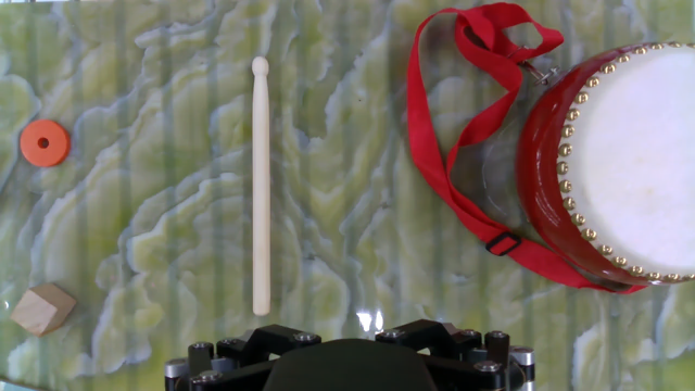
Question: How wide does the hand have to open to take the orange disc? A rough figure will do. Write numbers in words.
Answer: forty-four millimetres

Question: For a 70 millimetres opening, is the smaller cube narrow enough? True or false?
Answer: true

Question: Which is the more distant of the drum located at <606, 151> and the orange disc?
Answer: the orange disc

